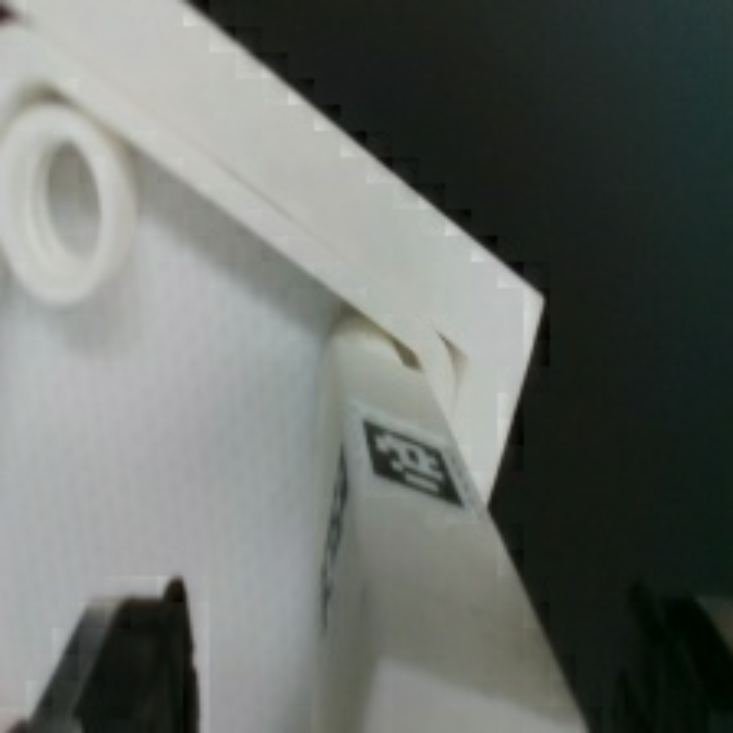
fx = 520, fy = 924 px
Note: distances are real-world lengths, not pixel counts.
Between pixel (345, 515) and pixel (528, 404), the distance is 13.1 cm.
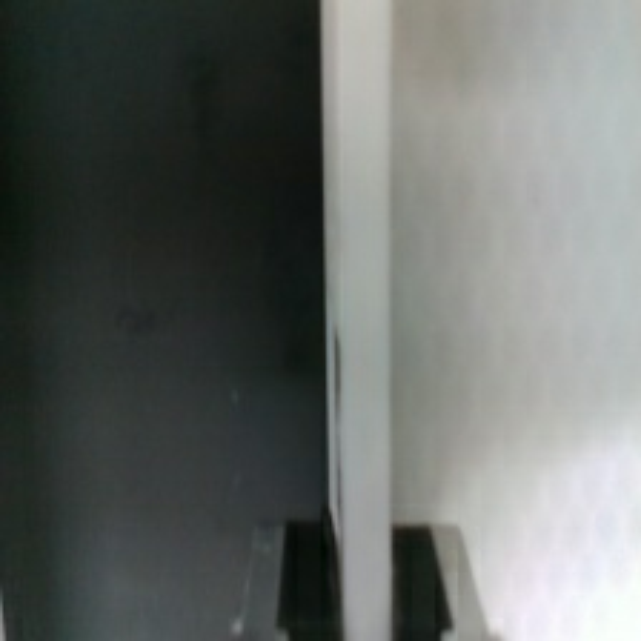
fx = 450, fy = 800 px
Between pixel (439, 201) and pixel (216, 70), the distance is 5.6 cm.
